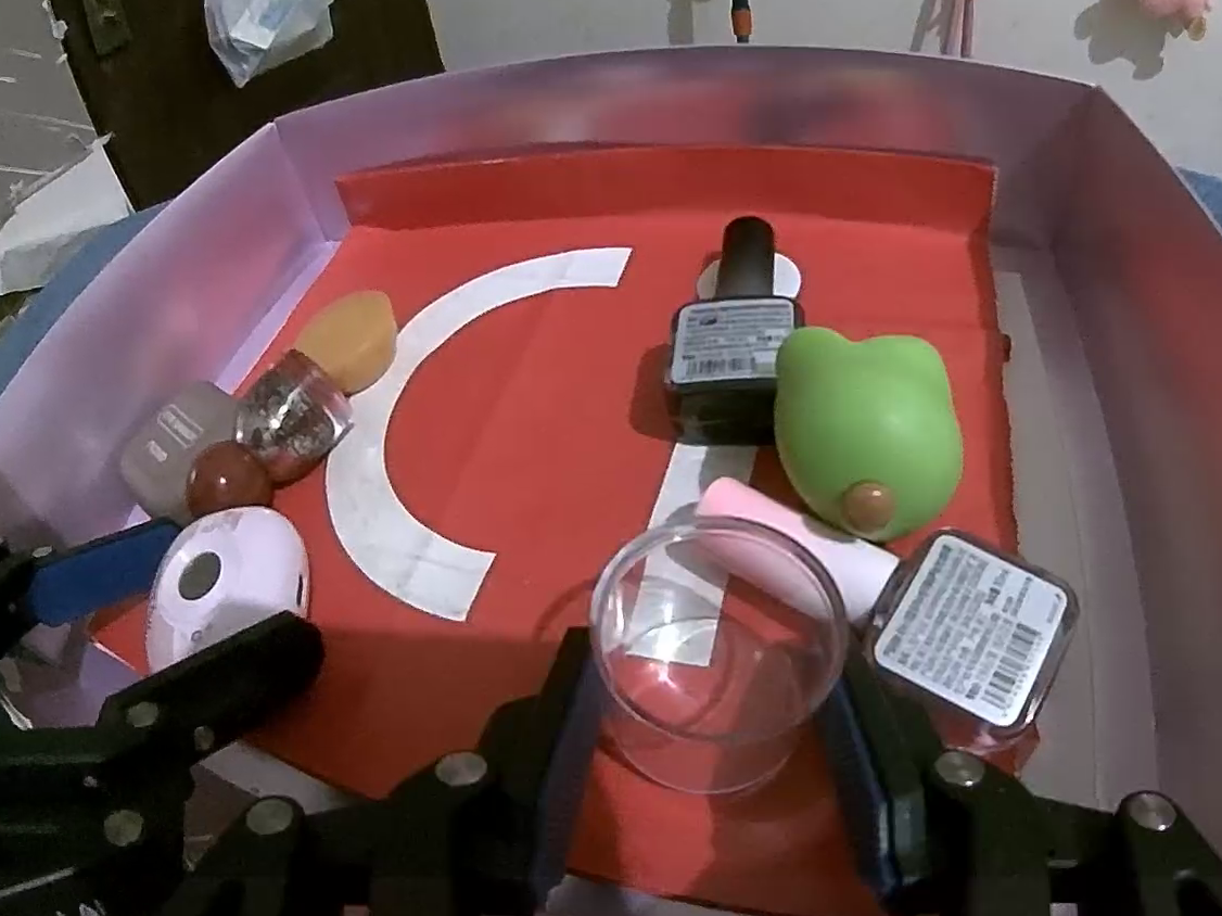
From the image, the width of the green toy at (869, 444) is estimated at 36 mm.
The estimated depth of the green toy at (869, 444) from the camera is 118 mm.
